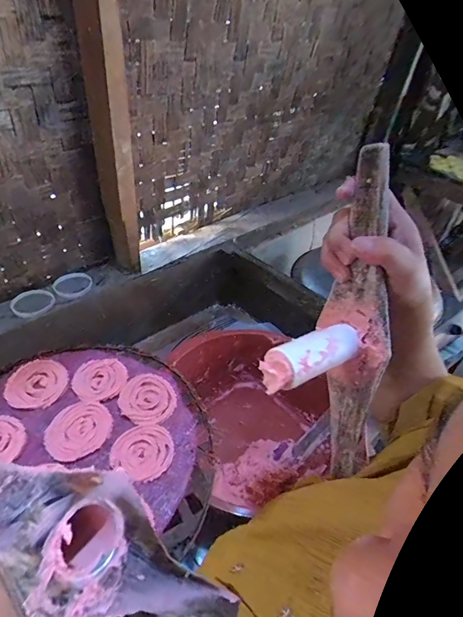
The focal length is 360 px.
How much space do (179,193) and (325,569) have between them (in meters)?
0.963

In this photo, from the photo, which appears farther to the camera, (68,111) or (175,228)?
(175,228)

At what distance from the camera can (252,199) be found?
4.216 feet

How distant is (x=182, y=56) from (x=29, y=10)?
0.326 meters

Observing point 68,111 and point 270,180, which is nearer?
point 68,111

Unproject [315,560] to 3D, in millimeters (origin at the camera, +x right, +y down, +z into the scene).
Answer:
(65, 196, 283)

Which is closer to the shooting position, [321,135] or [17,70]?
[17,70]

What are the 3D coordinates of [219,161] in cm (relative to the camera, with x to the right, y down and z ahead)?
(-3.5, -43.4, 107.4)

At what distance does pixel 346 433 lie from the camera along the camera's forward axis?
34.4 centimetres

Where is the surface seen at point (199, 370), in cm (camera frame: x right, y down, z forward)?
(-6.8, 13.4, 78.1)

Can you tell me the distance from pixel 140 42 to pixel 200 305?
61.1 cm

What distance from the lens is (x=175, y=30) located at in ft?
2.490

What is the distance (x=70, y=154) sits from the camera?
759mm

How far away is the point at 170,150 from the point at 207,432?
2.391ft

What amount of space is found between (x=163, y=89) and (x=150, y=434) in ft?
2.437

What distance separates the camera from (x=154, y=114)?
84.4 centimetres

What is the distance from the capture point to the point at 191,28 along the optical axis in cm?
77.1

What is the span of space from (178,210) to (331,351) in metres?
0.898

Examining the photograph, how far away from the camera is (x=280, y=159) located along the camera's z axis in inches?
47.91

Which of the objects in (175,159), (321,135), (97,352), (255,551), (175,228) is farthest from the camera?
(321,135)

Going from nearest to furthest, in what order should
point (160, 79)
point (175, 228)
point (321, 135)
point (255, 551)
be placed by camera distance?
point (255, 551)
point (160, 79)
point (175, 228)
point (321, 135)

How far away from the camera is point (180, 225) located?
1115 mm

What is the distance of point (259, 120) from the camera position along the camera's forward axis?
1.073m
